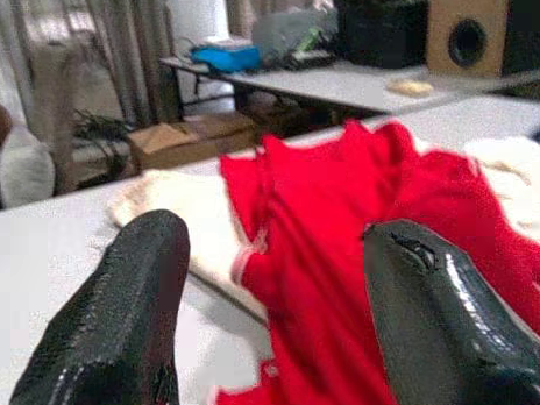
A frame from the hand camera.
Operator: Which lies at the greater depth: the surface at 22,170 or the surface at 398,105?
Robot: surface at 22,170
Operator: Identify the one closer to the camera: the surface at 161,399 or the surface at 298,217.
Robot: surface at 161,399
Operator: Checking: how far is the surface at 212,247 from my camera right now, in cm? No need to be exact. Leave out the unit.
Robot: 46
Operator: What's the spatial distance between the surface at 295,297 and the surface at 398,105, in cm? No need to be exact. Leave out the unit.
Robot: 77
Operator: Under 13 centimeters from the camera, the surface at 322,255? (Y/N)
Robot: N
